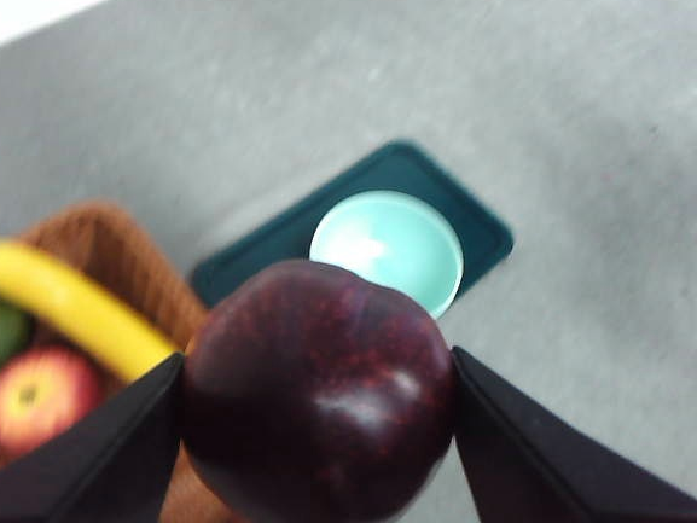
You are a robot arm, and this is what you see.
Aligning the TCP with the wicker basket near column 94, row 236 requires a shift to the left.
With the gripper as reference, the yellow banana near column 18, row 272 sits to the left.
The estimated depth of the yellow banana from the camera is 37.9 centimeters.
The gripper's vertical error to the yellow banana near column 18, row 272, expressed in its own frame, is 8.7 centimeters down.
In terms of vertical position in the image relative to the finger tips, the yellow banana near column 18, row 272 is further up.
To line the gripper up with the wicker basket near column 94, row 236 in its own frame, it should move 18.1 centimeters to the left and 8.5 centimeters down.
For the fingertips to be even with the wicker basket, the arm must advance 30.8 centimeters.
